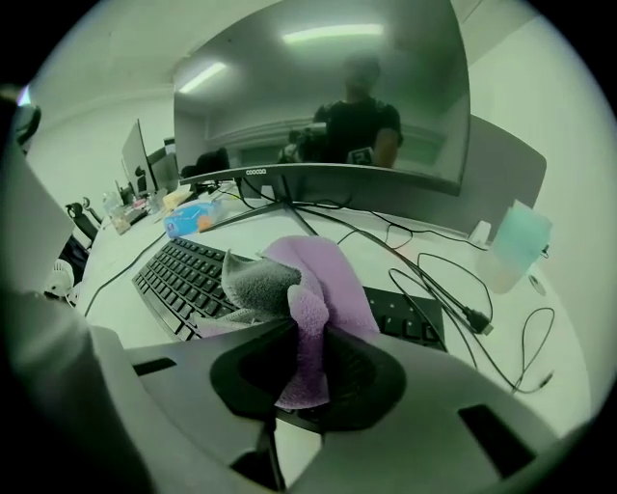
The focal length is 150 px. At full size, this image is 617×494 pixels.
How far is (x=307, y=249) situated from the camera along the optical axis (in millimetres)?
118

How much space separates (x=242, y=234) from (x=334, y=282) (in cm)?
23.8

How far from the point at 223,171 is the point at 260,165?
9.8 centimetres

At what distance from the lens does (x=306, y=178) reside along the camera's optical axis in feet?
1.11

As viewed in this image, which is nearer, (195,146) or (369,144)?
(369,144)

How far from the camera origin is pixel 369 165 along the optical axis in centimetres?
16.9

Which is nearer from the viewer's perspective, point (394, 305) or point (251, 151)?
point (394, 305)

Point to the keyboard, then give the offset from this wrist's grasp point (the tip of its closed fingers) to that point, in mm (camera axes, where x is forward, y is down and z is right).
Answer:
[182, 275], offset (50, -18, -169)

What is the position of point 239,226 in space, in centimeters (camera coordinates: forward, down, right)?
(30.8, -5.2, -16.7)

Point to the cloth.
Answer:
[310,290]

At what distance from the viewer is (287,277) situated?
0.11 metres

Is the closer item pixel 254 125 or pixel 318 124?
pixel 318 124

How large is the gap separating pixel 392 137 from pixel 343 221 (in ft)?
0.60

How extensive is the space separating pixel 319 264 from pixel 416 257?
0.20 metres

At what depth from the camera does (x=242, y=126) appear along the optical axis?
196 millimetres

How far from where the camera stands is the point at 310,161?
0.19 m

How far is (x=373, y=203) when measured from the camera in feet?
1.02

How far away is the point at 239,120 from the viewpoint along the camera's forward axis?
7.51 inches

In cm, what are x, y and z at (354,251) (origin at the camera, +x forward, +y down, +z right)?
(23.3, 0.3, 6.6)
